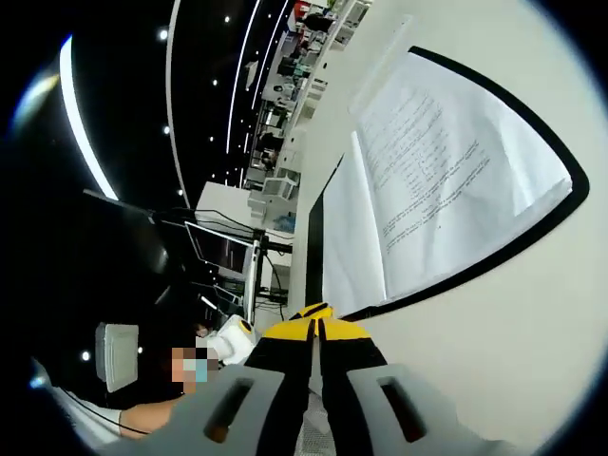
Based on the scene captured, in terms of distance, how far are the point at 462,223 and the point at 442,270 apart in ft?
0.123

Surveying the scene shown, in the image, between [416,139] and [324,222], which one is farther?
[324,222]

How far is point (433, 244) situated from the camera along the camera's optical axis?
13.8cm

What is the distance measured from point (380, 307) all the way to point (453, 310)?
3.73 inches

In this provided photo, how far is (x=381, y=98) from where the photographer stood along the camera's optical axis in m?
0.255

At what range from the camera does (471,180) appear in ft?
0.348

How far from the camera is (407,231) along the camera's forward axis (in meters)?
0.171

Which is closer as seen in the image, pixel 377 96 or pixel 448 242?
pixel 448 242

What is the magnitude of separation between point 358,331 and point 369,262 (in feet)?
0.466

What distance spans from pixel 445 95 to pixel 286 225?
406.8 cm

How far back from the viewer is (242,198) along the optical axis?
4.587 metres

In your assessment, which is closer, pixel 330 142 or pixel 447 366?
pixel 447 366

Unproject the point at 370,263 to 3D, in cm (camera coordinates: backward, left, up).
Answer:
(-22.2, -6.7, -3.6)

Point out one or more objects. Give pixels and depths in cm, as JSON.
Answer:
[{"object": "printed page", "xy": [446, 180], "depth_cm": 13.2}]

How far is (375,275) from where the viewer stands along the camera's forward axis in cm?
20.7

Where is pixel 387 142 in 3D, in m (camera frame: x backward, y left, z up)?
(-0.226, -0.096, 0.114)

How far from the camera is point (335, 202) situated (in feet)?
1.275

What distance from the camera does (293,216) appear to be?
4123mm
